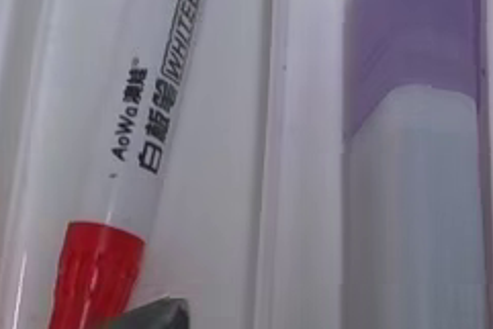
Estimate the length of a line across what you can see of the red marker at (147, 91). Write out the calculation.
Actual size ≈ 1.3 cm
Endpoints: (108, 81), (182, 100)
Apparent size = sqrt((182 - 108)^2 + (100 - 81)^2) = 76 px
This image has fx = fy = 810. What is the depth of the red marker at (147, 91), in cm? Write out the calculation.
Distance = focal length * actual size / apparent size = 810 * 1.3 / 76 = 13.9 cm
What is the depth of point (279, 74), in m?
0.156
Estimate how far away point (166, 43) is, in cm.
14.7
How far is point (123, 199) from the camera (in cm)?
13.8
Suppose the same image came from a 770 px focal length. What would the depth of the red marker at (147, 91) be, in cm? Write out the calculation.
Distance = focal length * actual size / apparent size = 770 * 1.3 / 76 = 13.2 cm
